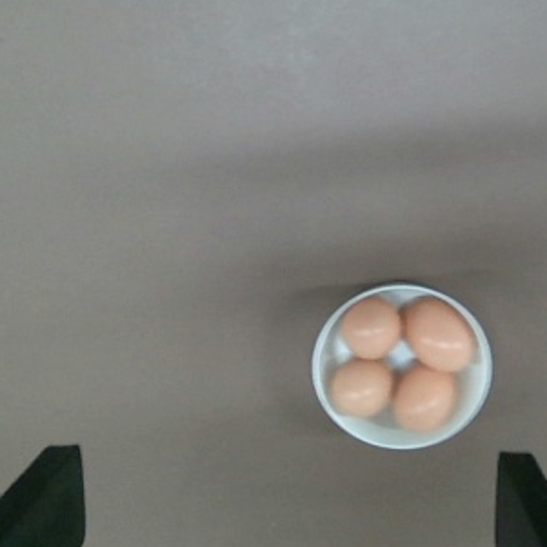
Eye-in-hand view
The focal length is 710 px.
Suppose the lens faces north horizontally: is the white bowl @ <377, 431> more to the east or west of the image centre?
east
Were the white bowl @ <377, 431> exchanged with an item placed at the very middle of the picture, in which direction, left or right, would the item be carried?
right
